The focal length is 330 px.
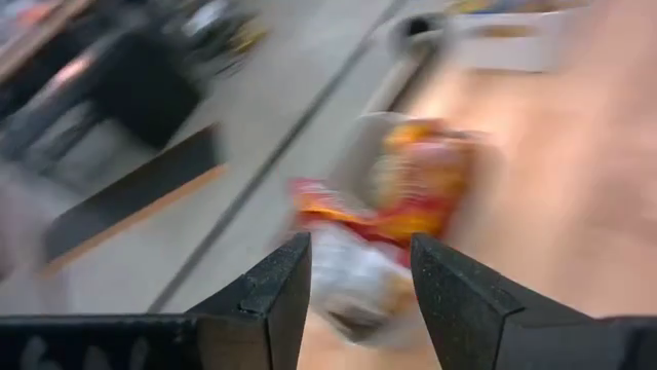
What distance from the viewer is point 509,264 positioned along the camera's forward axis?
0.955 ft

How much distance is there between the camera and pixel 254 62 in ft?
8.051

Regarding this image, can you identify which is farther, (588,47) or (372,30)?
(372,30)

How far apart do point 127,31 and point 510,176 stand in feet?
8.099

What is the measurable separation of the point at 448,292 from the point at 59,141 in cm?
314.9

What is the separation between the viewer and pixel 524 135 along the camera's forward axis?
1.144 feet

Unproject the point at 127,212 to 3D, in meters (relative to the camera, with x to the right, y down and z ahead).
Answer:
(-1.323, 0.156, 2.146)

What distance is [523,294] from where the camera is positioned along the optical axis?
0.065 m

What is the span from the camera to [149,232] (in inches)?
76.46

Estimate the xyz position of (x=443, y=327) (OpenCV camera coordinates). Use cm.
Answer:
(2.8, 3.4, 8.1)

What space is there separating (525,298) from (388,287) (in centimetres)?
16.2

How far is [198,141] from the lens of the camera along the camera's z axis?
221.5cm

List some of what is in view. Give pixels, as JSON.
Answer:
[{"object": "red packets", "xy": [404, 195]}]

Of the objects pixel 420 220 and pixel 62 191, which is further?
pixel 62 191

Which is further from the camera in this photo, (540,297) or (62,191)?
(62,191)

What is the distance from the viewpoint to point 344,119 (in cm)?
173.1

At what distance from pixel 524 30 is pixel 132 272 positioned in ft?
6.779

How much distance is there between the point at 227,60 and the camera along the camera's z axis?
2.653 meters
